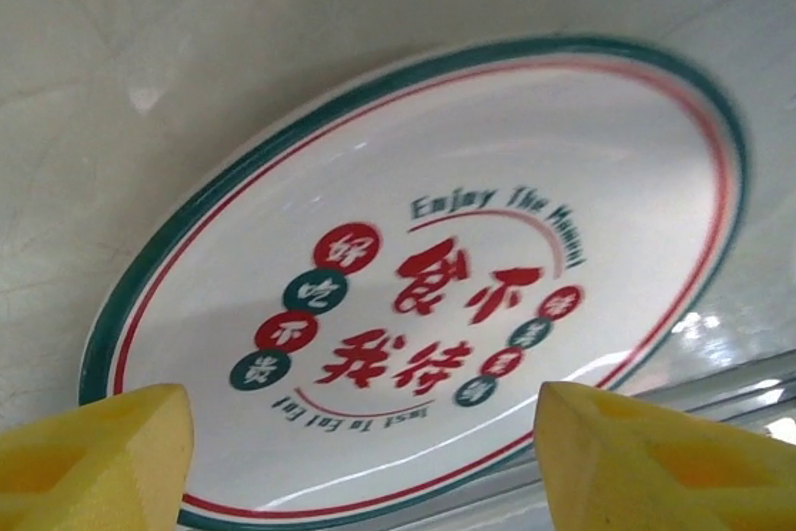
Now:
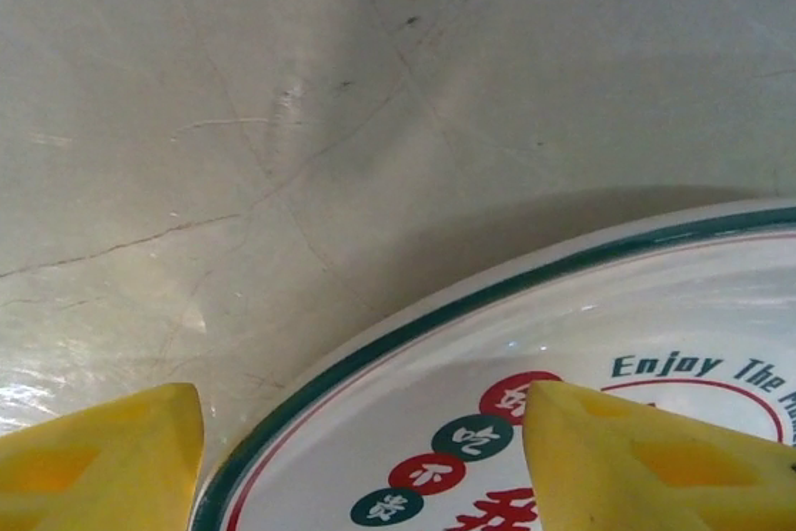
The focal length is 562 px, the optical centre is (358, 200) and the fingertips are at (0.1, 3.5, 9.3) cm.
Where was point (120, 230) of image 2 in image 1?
out of view
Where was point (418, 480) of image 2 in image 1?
[280, 339]
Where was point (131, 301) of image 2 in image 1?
out of view
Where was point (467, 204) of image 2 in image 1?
[283, 67]
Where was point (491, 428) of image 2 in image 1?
[330, 280]
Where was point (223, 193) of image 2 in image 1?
[63, 59]
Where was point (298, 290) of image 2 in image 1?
[142, 154]
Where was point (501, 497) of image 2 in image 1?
[355, 342]
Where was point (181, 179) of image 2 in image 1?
[22, 45]
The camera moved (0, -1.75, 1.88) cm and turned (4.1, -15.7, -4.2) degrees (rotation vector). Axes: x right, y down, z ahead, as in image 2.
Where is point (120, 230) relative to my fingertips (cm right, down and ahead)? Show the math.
Same point in image 1: out of view, so can't triangulate
Depth by eye ≈ 8.3 cm
Right of the camera = (x - centre x) × depth / focal length = (120 - 358) × 8.3 / 562 = -3.5 cm
Down from the camera = (y - centre y) × depth / focal length = (230 - 200) × 8.3 / 562 = 0.4 cm
From the fingertips = (right, down, depth) - fingertips = (-3.5, 0.4, 8.3) - (0.1, 3.5, 9.3) = (-3.6, -3.1, -1.0) cm
Between the fingers? no
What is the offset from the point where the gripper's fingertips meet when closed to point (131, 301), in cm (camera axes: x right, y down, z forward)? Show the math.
Same point in image 1: out of view, so can't triangulate
Depth by eye ≈ 9.2 cm
Right of the camera = (x - centre x) × depth / focal length = (131 - 358) × 9.2 / 562 = -3.7 cm
Down from the camera = (y - centre y) × depth / focal length = (301 - 200) × 9.2 / 562 = 1.7 cm
From the fingertips = (right, down, depth) - fingertips = (-3.7, 1.7, 9.2) - (0.1, 3.5, 9.3) = (-3.8, -1.8, -0.1) cm
Between the fingers? maybe
